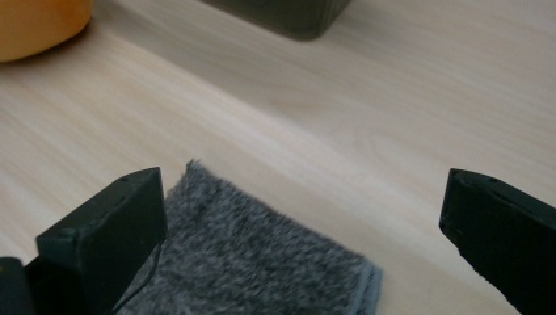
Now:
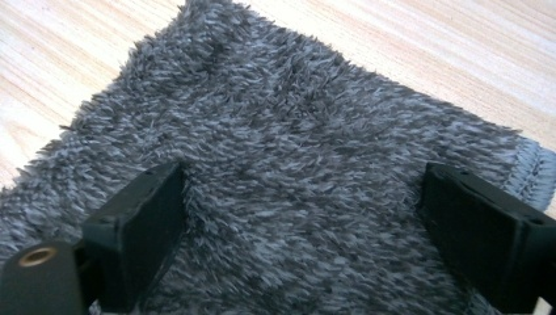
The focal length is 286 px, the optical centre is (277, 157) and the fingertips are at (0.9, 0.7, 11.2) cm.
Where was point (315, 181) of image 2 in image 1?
[250, 289]
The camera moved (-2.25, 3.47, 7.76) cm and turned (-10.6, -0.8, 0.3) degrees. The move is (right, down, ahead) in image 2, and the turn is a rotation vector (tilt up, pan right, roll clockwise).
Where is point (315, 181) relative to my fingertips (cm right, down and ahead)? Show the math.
In image 1: (250, 289)
Lens distortion: small
With the camera's turn undone = (250, 289) rotated by (10.6, 0.8, -0.3) degrees = (256, 229)
Parallax in x = 256 - 315 = -59 px
Pixels from centre = 256 - 277 = -21 px
Depth = (focal length * move right - pixels from centre * move ahead) / parallax = (286 * (-2.25) - (-21) * 7.76) / (-59) = (-643.5 - (-162.96)) / (-59) = -480.54 / (-59) = 8.1 cm
Right of the camera = (x - centre x) * depth / focal length = (315 - 277) * 8.1 / 286 = 1.1 cm
Down from the camera = (y - centre y) * depth / focal length = (181 - 157) * 8.1 / 286 = 0.7 cm
Offset = (right, down, depth) - fingertips = (1.1, 0.7, 8.1) - (0.9, 0.7, 11.2) = (0.2, 0.0, -3.1) cm
Between the fingers? maybe
